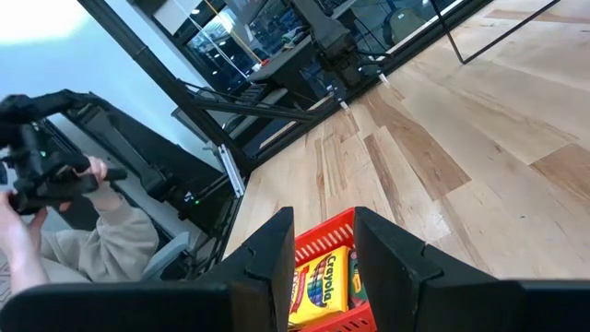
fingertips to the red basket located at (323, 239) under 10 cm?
No.
